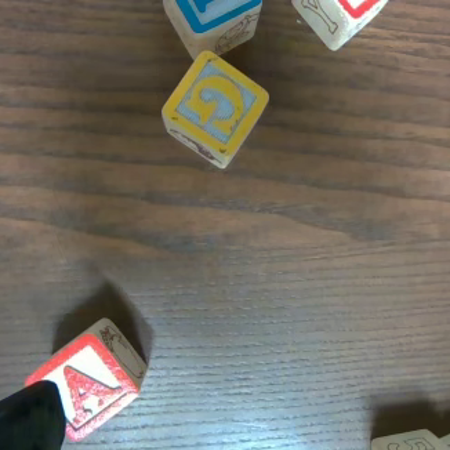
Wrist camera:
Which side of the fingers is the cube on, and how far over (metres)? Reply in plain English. The lateral offset of the cube from the gripper fingertips is 0.068 m left.
